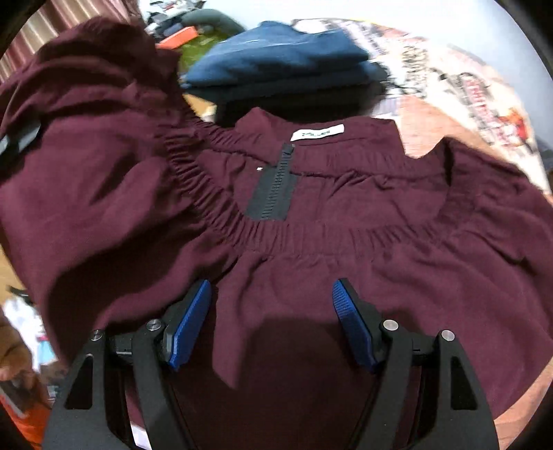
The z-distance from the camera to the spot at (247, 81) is 21 centimetres.
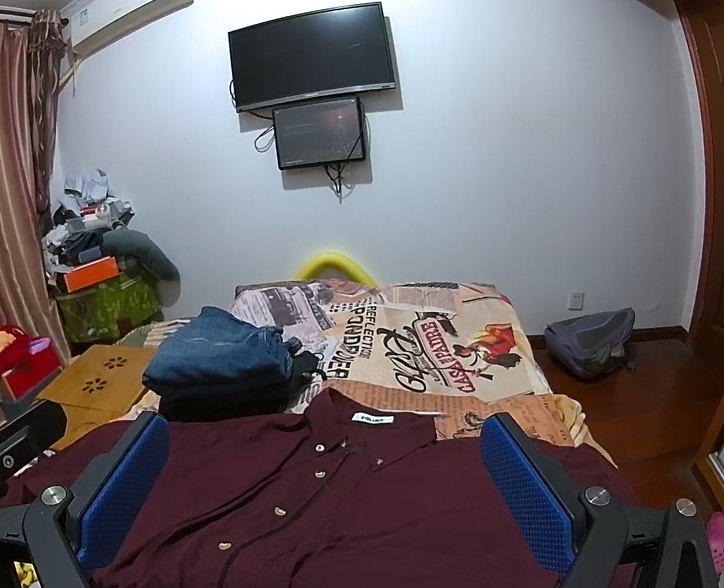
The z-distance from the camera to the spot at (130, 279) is 159 centimetres.
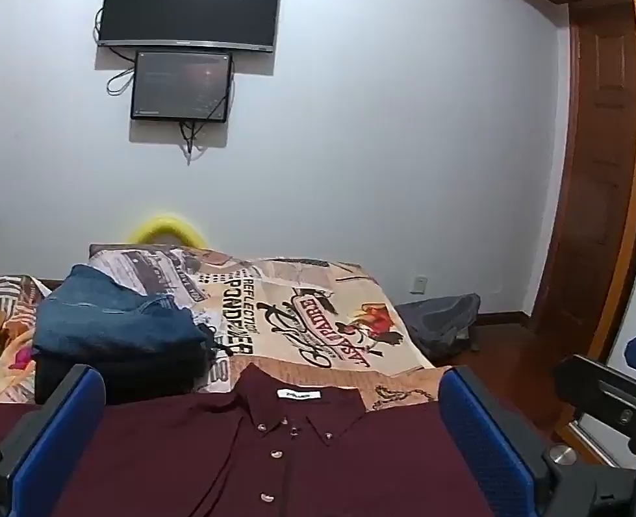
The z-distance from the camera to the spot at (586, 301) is 178 centimetres.
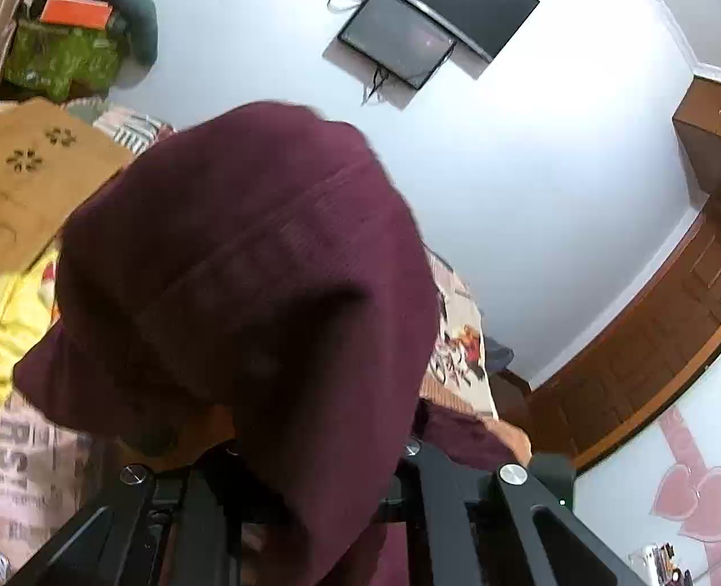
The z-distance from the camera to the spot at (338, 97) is 128 centimetres.
